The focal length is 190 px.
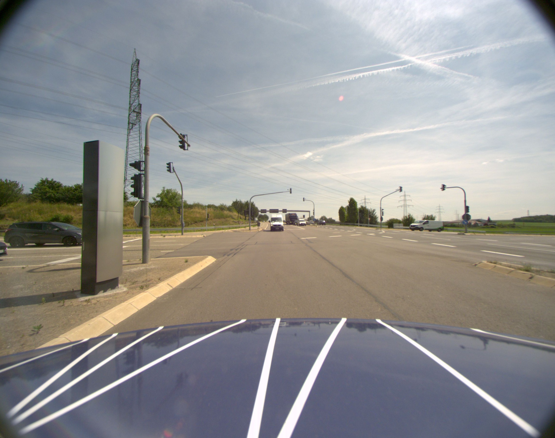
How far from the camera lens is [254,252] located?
34.1 ft

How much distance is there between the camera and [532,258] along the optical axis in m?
8.31

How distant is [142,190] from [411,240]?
56.5ft

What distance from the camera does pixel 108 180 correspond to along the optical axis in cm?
390

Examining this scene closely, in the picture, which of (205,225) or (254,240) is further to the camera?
(205,225)

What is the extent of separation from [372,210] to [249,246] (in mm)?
51509

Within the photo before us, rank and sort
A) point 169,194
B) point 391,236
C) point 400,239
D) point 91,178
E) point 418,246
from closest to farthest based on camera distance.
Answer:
point 91,178 → point 418,246 → point 400,239 → point 391,236 → point 169,194

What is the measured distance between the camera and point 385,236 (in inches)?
733

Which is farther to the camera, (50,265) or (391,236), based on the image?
(391,236)

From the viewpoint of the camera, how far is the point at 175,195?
40653 millimetres

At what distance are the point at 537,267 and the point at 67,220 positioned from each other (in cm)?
4609

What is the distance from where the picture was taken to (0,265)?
8.06 metres

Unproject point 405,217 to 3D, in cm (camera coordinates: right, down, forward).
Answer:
(4154, -124, 6365)

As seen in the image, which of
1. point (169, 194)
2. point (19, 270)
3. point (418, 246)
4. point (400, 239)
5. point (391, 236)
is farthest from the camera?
point (169, 194)

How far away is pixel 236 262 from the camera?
25.8 ft

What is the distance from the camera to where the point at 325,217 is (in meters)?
72.9

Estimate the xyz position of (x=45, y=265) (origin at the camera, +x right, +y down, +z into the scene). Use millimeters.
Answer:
(-9626, 1822, 8051)

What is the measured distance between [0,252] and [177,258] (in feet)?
24.6

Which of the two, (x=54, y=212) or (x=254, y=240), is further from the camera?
(x=54, y=212)

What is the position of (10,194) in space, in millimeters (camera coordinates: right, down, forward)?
(-35932, -3582, 26161)

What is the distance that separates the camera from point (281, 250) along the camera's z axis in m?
10.7

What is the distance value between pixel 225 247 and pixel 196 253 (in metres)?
2.25

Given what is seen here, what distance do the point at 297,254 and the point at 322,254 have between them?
1.14 metres
